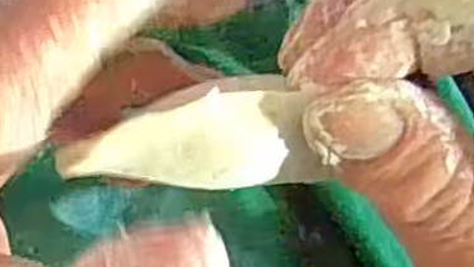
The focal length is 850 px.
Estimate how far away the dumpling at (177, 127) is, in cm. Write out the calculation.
Opposite edges: (57, 151), (303, 129)
Physical size ≈ 5.0 cm
Size in the image = √((303 - 57)² + (151 - 129)²) = 247 px
Depth = focal length × physical size / size in the image = 850 × 5.0 / 247 = 17.2 cm
